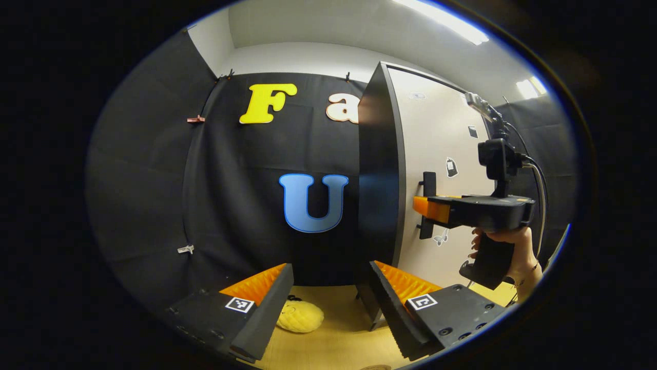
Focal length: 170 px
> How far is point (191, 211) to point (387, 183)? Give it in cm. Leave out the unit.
85.4
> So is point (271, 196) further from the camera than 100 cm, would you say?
No.
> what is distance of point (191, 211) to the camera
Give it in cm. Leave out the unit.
59.6
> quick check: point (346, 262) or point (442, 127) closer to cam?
point (442, 127)
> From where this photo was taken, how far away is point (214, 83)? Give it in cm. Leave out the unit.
63.8
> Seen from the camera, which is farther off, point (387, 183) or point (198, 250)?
point (198, 250)
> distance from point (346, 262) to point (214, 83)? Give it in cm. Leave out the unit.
141.5
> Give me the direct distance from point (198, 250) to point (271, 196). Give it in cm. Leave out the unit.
53.3
